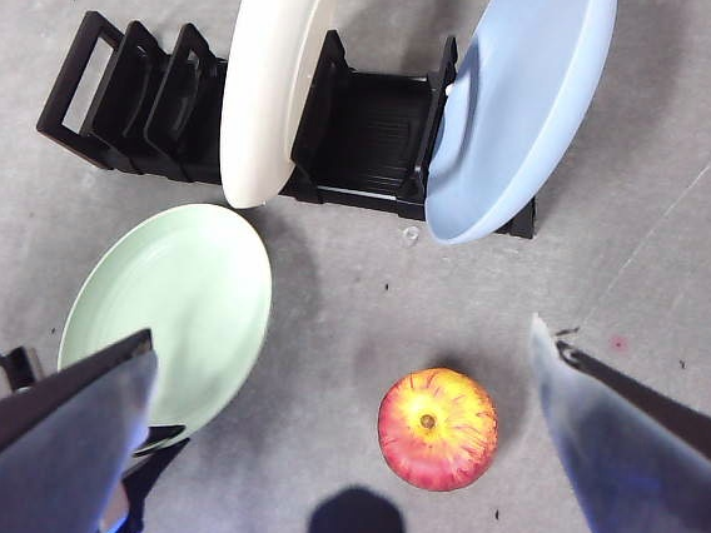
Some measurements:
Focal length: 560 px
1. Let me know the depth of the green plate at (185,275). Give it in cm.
47.1cm
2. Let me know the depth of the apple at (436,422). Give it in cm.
32.7cm
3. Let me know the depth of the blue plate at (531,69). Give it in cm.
34.8cm
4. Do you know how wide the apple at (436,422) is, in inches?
2.7in
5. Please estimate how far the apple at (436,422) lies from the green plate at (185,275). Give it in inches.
9.7in
